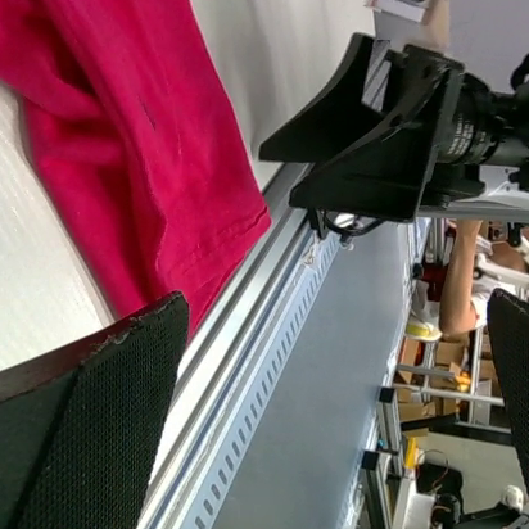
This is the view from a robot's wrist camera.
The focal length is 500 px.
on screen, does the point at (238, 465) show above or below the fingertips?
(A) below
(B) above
(A)
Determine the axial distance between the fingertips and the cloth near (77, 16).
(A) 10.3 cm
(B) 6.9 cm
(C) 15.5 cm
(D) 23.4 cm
(A)
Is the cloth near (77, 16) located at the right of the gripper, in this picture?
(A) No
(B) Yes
(A)
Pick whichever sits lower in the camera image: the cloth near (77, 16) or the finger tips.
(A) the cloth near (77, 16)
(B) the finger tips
(B)
